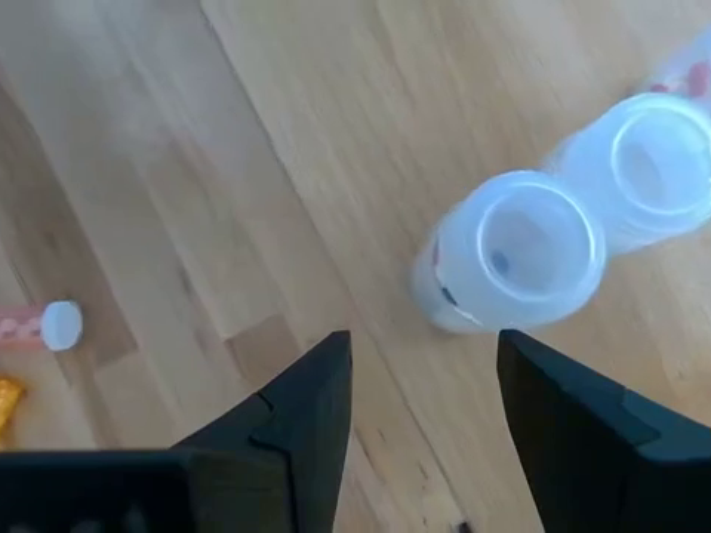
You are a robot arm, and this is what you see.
The surface at (302, 293) is at a depth of 29.5cm.
Measured from the camera, the closer of the surface at (339, 131) and the surface at (282, 208) is the surface at (339, 131).
The distance between the lens and the surface at (295, 490) is 6.1cm.
From the viewpoint of this photo, the surface at (416, 329) is 15.1cm away.
The range from the camera to the surface at (331, 205) is 15.5cm.
From where the picture was taken, the surface at (288, 252) is about 29.8cm away.
